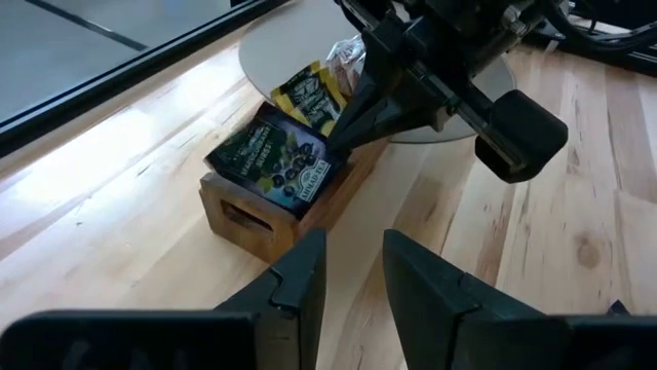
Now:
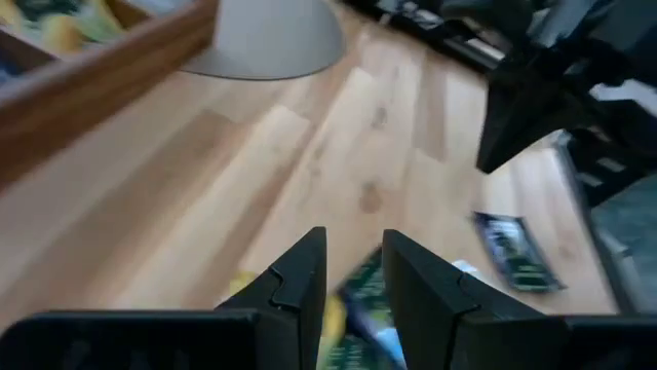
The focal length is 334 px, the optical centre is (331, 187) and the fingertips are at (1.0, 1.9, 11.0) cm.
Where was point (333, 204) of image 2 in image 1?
[550, 259]
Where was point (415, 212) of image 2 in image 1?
[639, 265]
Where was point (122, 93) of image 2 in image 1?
[354, 177]
